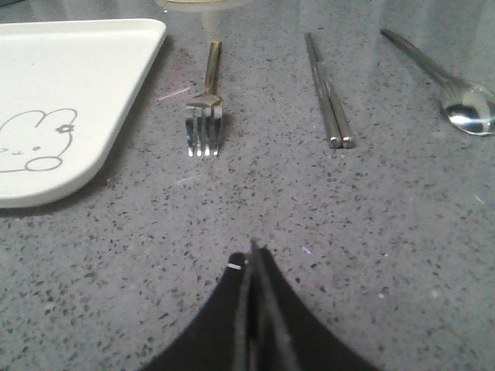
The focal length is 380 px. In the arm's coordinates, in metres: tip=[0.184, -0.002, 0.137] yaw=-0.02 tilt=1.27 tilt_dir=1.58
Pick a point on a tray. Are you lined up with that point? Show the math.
Tray: pixel (63, 100)
Spot straight below the gripper: (262, 335)
Gap right in the picture ≈ -0.139 m
Gap up in the picture ≈ 0.181 m
Picture right, in the arm's axes = (cos(yaw), sin(yaw)) = (cos(-0.02), sin(-0.02)) = (1.000, -0.020)
Picture up, in the arm's axes = (-sin(yaw), cos(yaw)) = (0.020, 1.000)
Move = gap right * picture right + gap up * picture up = -0.139 * (1.000, -0.020) + 0.181 * (0.020, 1.000) = (-0.135, 0.184) m
Goal = tip + move = (0.184, -0.002) + (-0.135, 0.184) = (0.049, 0.182) m
Length of the move = sqrt((-0.135)^2 + 0.184^2) = 0.228 m
Lined up (within 0.02 m)? 0.228 >= 0.02, so no
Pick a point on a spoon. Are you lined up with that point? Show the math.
Spoon: pixel (455, 93)
Spot straight below the gripper: (262, 335)
Gap right in the picture ≈ 0.131 m
Gap up in the picture ≈ 0.158 m
Picture right, in the arm's axes = (cos(yaw), sin(yaw)) = (cos(-0.02), sin(-0.02)) = (1.000, -0.020)
Picture up, in the arm's axes = (-sin(yaw), cos(yaw)) = (0.020, 1.000)
Move = gap right * picture right + gap up * picture up = 0.131 * (1.000, -0.020) + 0.158 * (0.020, 1.000) = (0.134, 0.155) m
Goal = tip + move = (0.184, -0.002) + (0.134, 0.155) = (0.318, 0.153) m
Length of the move = sqrt(0.134^2 + 0.155^2) = 0.205 m
Lined up (within 0.02 m)? 0.205 >= 0.02, so no
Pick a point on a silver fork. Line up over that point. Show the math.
Silver fork: pixel (206, 109)
Spot straight below the gripper: (262, 335)
Gap right in the picture ≈ -0.028 m
Gap up in the picture ≈ 0.130 m
Picture right, in the arm's axes = (cos(yaw), sin(yaw)) = (cos(-0.02), sin(-0.02)) = (1.000, -0.020)
Picture up, in the arm's axes = (-sin(yaw), cos(yaw)) = (0.020, 1.000)
Move = gap right * picture right + gap up * picture up = -0.028 * (1.000, -0.020) + 0.130 * (0.020, 1.000) = (-0.025, 0.131) m
Goal = tip + move = (0.184, -0.002) + (-0.025, 0.131) = (0.159, 0.129) m
Length of the move = sqrt((-0.025)^2 + 0.131^2) = 0.133 m
Lined up to begin with (within 0.02 m)? 0.133 >= 0.02, so no
